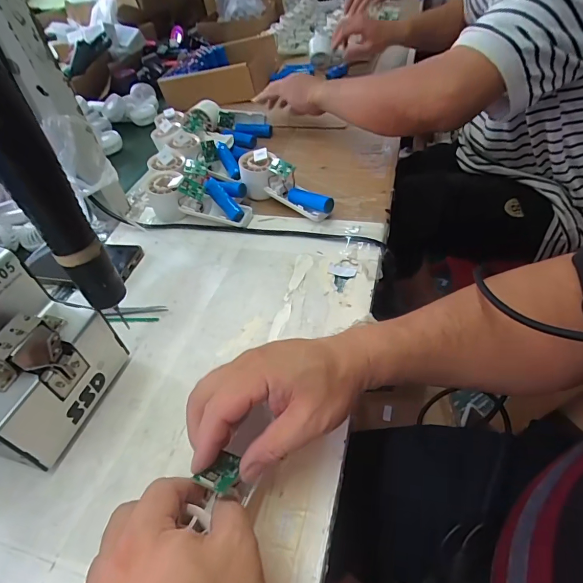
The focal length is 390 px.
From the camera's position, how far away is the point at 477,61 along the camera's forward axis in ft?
1.575

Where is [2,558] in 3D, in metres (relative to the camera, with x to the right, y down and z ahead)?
(-0.221, 0.204, 0.297)

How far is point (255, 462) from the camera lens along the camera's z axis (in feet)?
0.885

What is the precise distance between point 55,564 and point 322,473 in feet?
0.692

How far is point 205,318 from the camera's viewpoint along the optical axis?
0.443 metres

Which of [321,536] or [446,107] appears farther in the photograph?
[446,107]

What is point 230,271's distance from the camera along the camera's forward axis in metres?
0.494

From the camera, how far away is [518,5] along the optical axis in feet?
1.541

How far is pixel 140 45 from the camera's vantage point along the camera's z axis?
1.211m

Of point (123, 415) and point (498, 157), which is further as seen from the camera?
point (498, 157)

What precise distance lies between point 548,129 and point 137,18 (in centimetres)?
149.5

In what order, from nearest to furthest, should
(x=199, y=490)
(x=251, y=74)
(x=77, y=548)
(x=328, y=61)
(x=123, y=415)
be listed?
(x=199, y=490) → (x=77, y=548) → (x=123, y=415) → (x=251, y=74) → (x=328, y=61)

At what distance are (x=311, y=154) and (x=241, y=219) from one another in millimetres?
229

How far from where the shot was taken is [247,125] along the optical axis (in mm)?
746

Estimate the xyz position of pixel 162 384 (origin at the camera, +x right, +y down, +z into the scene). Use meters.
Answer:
(-0.129, 0.094, 0.389)

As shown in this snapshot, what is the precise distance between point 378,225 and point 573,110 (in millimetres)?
378

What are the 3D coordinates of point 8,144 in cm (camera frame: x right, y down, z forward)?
(-17.3, -9.0, 23.8)

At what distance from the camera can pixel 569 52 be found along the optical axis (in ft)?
1.588

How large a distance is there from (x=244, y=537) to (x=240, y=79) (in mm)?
881

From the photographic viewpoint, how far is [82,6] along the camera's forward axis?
1419 mm

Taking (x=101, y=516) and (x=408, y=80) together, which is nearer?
(x=101, y=516)

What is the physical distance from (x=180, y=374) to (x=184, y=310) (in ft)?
0.293

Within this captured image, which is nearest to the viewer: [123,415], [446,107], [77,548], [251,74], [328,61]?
[77,548]
